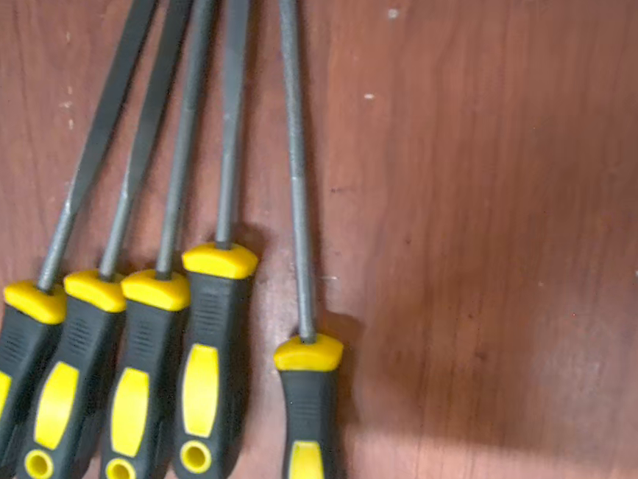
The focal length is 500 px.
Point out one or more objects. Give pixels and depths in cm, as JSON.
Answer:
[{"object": "end file", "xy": [308, 459], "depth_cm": 12.4}]

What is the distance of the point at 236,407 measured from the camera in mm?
136

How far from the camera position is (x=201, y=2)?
0.410 feet

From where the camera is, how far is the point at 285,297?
134 millimetres

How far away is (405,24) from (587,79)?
4.3cm

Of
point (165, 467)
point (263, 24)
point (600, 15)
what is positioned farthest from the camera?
point (165, 467)

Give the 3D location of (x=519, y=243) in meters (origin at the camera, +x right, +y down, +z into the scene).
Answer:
(0.049, 0.001, 0.114)

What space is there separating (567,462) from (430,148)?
83mm

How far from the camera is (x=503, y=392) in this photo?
0.399 ft

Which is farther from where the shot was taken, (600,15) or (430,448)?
(430,448)

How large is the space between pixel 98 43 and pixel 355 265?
8.4 cm

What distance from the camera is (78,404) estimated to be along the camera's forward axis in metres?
0.143

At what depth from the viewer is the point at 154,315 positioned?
0.134 meters

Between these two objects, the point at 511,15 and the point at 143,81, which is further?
the point at 143,81

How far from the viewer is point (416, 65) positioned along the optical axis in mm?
115

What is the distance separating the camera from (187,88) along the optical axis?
13.0cm

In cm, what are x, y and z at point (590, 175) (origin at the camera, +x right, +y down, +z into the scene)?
(6.4, -1.4, 10.7)
